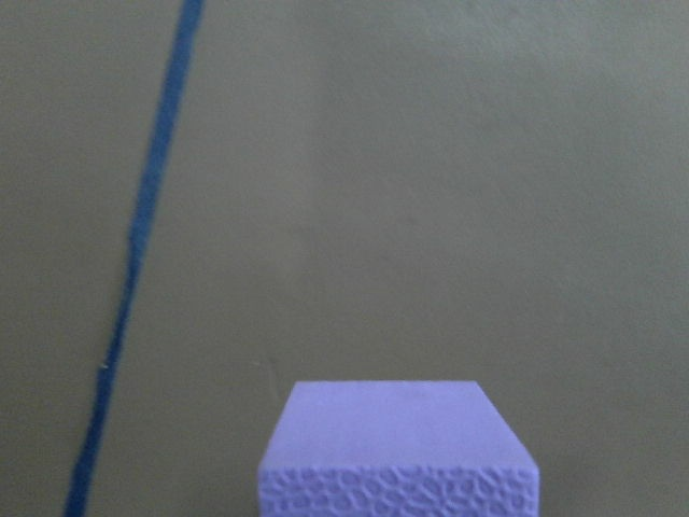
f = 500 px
Looking through the camera, pixel (572, 253) is about 20.4 centimeters away.
The vector from pixel (123, 201) to pixel (137, 206) has a length of 0.7 centimeters.
A straight line from pixel (242, 16) to pixel (350, 87) would be 5.7 centimeters long.
From the look of it, pixel (350, 87) is 21.1 centimeters from the camera.
Pixel (123, 201) appears at a camera distance of 22.3 centimeters.
The depth of pixel (137, 206) is 22.2 centimeters.
